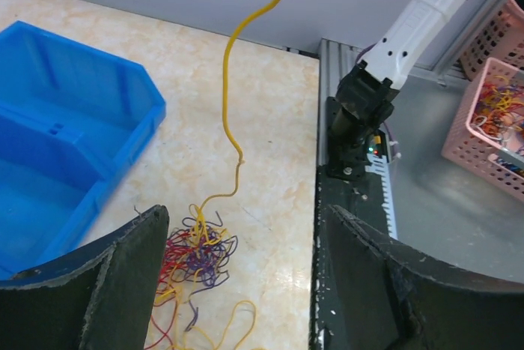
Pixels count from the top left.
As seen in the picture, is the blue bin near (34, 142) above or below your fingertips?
Above.
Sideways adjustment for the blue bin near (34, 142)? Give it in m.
Left: 0.264 m.
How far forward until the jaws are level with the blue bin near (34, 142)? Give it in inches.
8.0 in.
